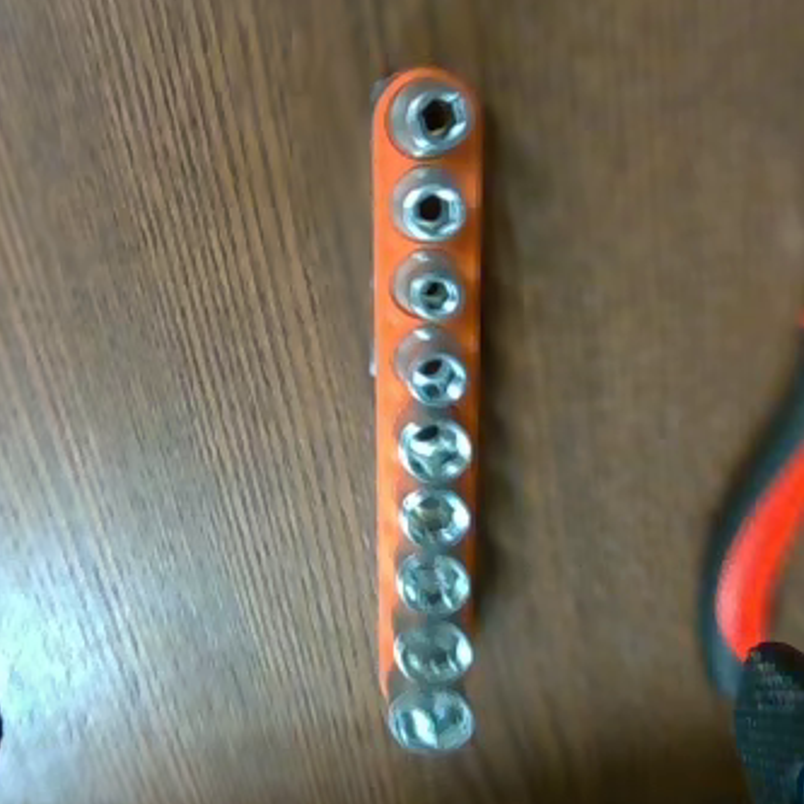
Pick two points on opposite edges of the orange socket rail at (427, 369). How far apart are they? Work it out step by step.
Actual size ~ 12.2 cm
Edges: (427, 68), (427, 752)
Apparent size = 752 - 68 = 684 px
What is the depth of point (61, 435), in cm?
14.8
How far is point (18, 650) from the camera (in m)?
0.166
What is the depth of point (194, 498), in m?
0.155
